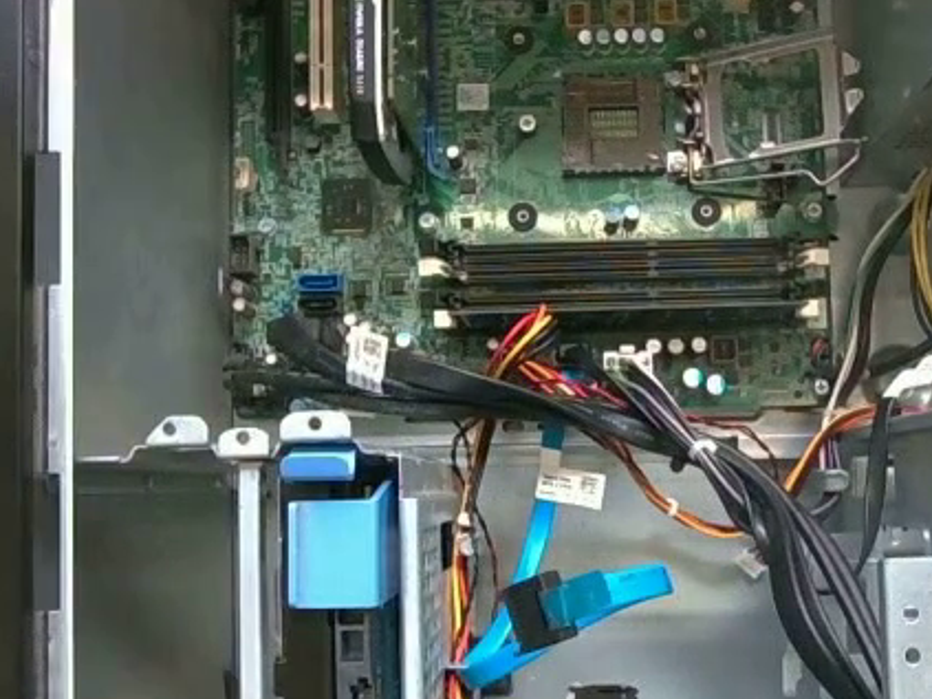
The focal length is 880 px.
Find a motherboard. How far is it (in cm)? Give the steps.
Pixel: (510, 111)
Opposite edges: (234, 148), (849, 160)
Apparent size = √((849 - 234)² + (160 - 148)²) = 615 px
True size ≈ 24.8 cm
Depth = focal length · true size / apparent size = 880 · 24.8 / 615 = 35.5 cm
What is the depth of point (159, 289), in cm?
29.2
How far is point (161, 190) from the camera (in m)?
0.297
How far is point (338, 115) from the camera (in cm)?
35.3
